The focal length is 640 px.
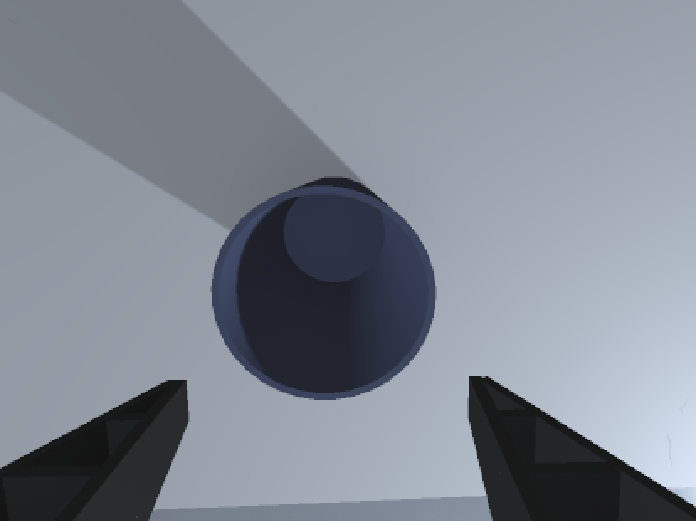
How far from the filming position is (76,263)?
1.190 ft

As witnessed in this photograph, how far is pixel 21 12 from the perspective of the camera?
325mm

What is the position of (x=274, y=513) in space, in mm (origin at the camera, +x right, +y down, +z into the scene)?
(-44, 152, 406)

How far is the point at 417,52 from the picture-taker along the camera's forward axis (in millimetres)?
327

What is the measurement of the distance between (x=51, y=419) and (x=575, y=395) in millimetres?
307

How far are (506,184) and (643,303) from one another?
0.344 ft

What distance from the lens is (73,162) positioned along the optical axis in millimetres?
347

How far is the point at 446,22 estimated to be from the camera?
0.322 m

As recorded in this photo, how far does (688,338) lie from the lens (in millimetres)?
368

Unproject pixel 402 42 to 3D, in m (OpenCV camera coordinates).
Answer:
(0.029, -0.113, 0.325)

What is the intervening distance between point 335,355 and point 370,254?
0.264 ft

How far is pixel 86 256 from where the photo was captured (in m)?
0.362

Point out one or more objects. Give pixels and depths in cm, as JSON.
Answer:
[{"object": "cup", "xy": [323, 291], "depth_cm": 34.7}]

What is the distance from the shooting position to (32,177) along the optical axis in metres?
0.350
